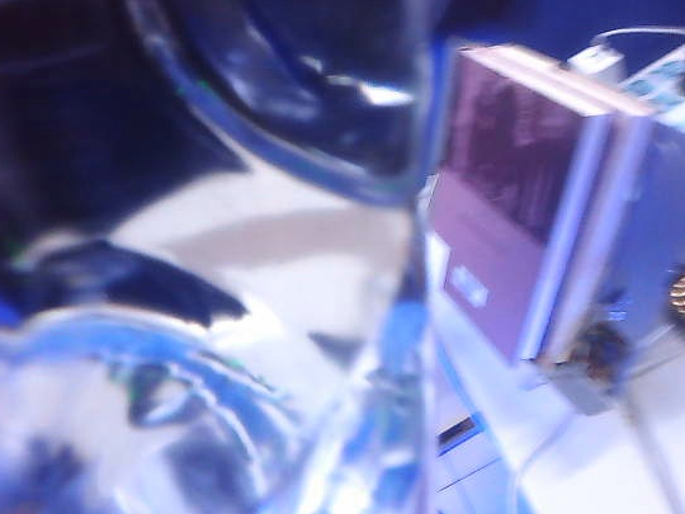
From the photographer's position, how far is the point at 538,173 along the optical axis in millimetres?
412

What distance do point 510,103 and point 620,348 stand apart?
0.205 meters

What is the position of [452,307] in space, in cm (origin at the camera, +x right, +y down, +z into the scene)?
(12.5, 5.8, 65.7)

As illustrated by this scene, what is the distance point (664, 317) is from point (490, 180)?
0.226m

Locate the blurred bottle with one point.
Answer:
[183,439]

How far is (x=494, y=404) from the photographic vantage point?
55.9 centimetres

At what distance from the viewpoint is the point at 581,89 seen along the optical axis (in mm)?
383

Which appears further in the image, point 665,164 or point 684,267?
point 684,267

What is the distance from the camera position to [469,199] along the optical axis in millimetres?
497

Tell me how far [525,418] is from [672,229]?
233 mm

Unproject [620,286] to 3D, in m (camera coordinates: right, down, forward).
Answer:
(0.201, 0.021, 0.418)

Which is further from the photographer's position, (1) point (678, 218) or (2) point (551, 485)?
(2) point (551, 485)

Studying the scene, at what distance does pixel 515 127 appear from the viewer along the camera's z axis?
42.5cm

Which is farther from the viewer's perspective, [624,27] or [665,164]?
[624,27]

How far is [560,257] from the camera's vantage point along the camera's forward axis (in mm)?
412

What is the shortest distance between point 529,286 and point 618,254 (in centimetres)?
6.7

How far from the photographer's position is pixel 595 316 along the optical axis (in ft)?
1.451

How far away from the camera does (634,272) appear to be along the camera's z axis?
40.9cm
